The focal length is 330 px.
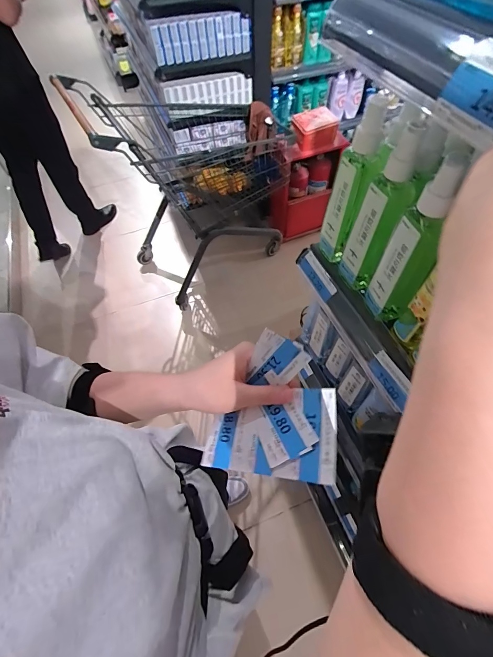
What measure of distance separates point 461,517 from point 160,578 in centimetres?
22.9

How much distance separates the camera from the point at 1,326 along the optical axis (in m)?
0.327

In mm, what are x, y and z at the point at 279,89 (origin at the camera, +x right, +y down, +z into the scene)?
(162, -1169, 1605)

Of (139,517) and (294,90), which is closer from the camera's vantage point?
(139,517)

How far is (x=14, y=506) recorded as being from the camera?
19.5 cm

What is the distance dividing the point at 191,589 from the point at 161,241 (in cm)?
195.8

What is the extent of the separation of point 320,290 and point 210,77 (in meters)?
1.423

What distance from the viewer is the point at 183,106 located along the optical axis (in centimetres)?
144.3

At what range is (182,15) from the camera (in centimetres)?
123.9

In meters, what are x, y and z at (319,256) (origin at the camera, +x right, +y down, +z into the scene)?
(0.107, -0.106, 0.482)

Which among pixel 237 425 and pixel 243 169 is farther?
pixel 243 169

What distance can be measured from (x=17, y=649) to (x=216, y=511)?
302 mm

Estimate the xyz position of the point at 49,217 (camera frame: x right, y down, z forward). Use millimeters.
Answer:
(-1135, -642, 1899)

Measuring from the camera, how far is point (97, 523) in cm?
22.6

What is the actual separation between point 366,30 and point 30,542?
1.488 ft

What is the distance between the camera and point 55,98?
2.203 meters

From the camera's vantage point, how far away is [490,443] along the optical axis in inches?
4.12

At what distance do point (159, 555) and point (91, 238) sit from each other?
7.147ft

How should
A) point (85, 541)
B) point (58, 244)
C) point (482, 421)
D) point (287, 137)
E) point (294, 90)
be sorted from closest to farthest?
1. point (482, 421)
2. point (85, 541)
3. point (287, 137)
4. point (294, 90)
5. point (58, 244)

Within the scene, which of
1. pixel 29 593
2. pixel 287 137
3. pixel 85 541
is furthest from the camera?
pixel 287 137

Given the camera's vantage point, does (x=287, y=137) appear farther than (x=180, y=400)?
Yes

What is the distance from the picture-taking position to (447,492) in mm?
111

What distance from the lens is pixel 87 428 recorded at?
258mm
